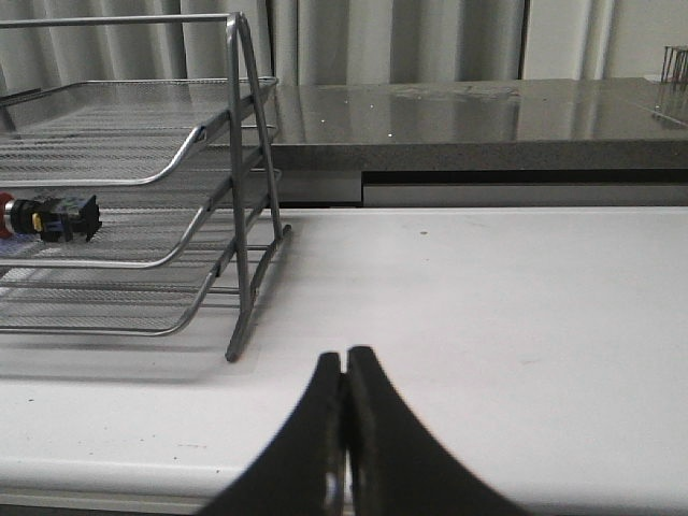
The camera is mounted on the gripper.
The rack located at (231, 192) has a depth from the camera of 46.2 cm.
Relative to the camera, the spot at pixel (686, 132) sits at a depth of 70.7 cm.
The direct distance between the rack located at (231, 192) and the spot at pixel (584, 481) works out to 33.7 cm.
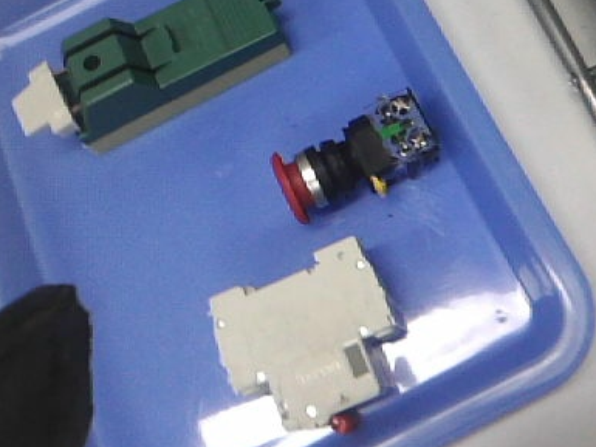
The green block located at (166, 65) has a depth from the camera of 38.4 cm.
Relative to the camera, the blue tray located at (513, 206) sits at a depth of 33.0 cm.
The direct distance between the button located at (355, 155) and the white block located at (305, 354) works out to 9.3 cm.
